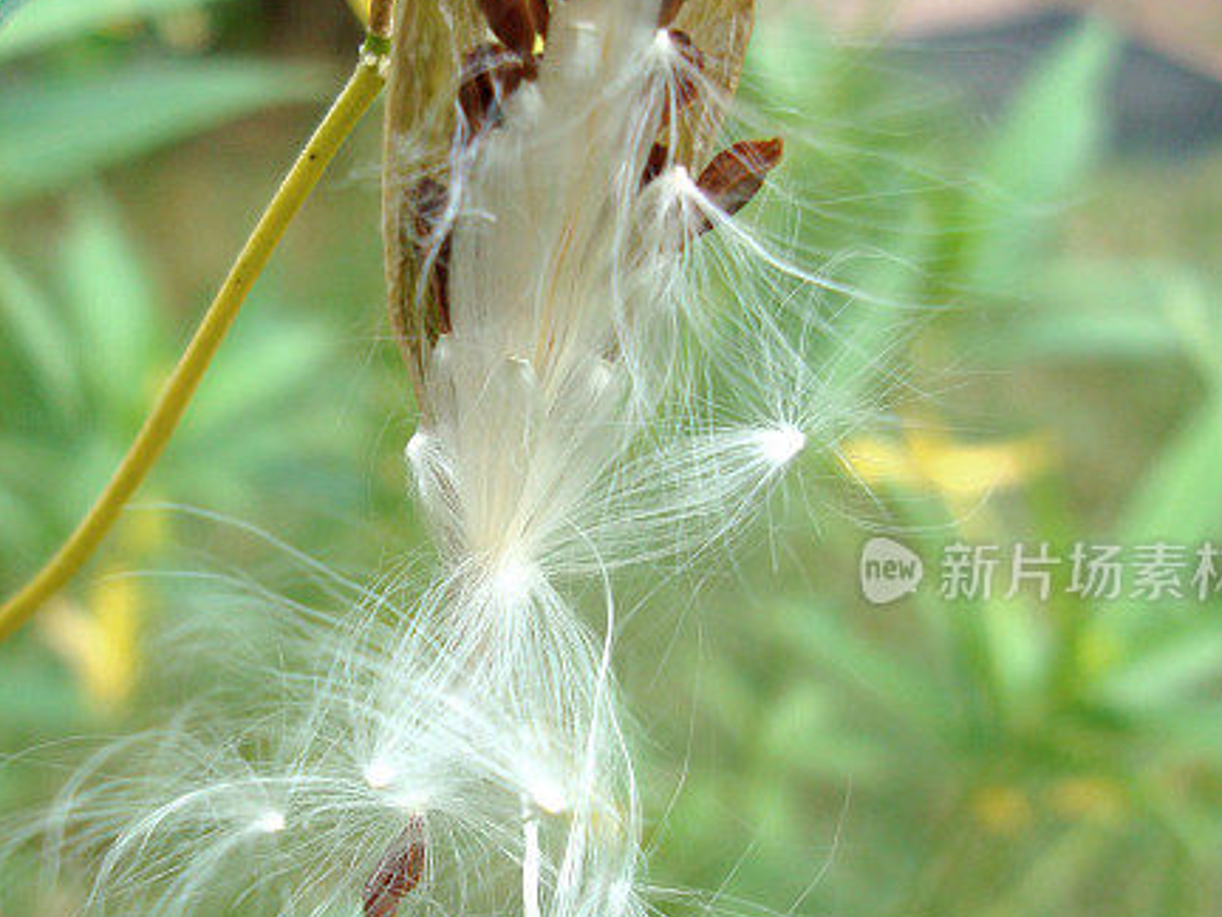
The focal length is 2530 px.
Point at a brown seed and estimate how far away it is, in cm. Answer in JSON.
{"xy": [431, 244], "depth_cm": 20.5}
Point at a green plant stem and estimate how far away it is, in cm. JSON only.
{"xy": [193, 355], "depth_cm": 20.9}
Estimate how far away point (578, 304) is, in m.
0.211
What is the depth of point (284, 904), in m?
0.233
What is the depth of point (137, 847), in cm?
23.9
